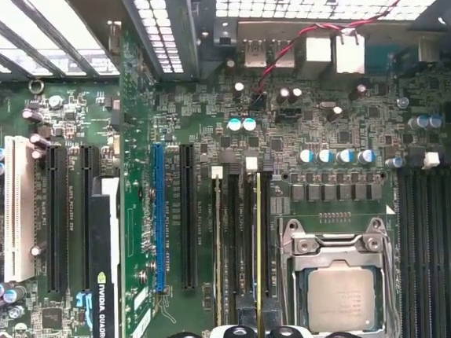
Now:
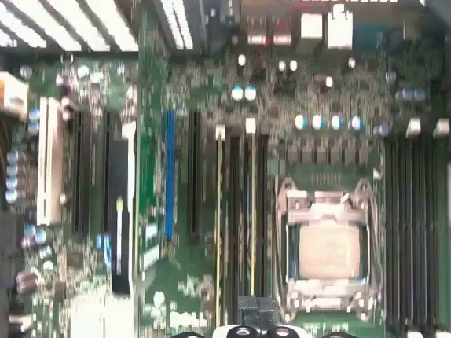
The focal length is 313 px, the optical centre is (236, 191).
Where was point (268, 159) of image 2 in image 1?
[271, 198]
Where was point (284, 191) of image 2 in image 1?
[290, 232]
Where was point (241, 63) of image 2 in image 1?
[238, 89]
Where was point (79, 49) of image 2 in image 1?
[50, 74]
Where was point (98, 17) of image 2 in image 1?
[70, 43]
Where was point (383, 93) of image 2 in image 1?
[394, 120]
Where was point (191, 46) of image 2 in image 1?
[180, 70]
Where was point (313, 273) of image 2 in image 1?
[324, 324]
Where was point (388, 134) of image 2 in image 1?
[402, 165]
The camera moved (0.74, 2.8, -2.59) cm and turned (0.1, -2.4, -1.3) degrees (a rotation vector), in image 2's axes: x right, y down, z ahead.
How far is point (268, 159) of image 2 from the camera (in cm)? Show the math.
In image 1: (271, 198)
Lens distortion: small
With the camera's turn undone = (271, 198) rotated by (-0.1, 2.4, 1.3) degrees = (284, 200)
Shift in y = 200 - 159 = 41 px
Pixels from centre = 200 - 191 = 9 px
Depth = (focal length × move down - pixels from centre × move ahead) / shift = (313 × 2.8 - 9 × (-2.59)) / 41 = (876.4 - (-23.31)) / 41 = 899.71 / 41 = 21.9 cm
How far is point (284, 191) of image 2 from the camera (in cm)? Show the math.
In image 1: (290, 232)
Lens distortion: small
With the camera's turn undone = (290, 232) rotated by (-0.1, 2.4, 1.3) degrees = (303, 234)
Shift in y = 234 - 191 = 43 px
Pixels from centre = 234 - 191 = 43 px
Depth = (focal length × move down - pixels from centre × move ahead) / shift = (313 × 2.8 - 43 × (-2.59)) / 43 = (876.4 - (-111.37)) / 43 = 987.77 / 43 = 23.0 cm
